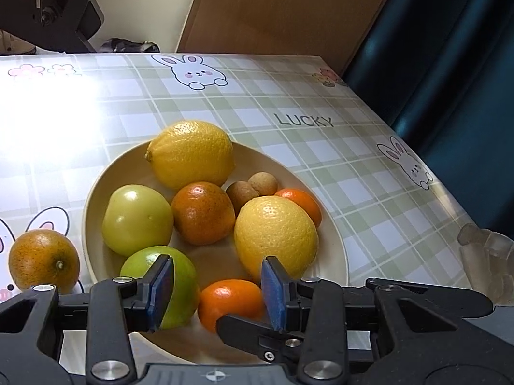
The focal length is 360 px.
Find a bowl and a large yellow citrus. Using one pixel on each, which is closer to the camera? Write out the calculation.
Bowl: at (190, 343), depth ≈ 20.0 cm
Large yellow citrus: at (270, 226), depth ≈ 22.2 cm
Compare the depths: 20.0 < 22.2
Closer: bowl
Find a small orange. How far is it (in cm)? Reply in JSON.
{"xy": [241, 298], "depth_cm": 19.3}
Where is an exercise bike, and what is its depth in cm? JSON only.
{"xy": [48, 8], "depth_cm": 81.8}
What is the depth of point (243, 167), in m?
0.31
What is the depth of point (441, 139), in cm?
49.6
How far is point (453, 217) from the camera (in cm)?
40.0
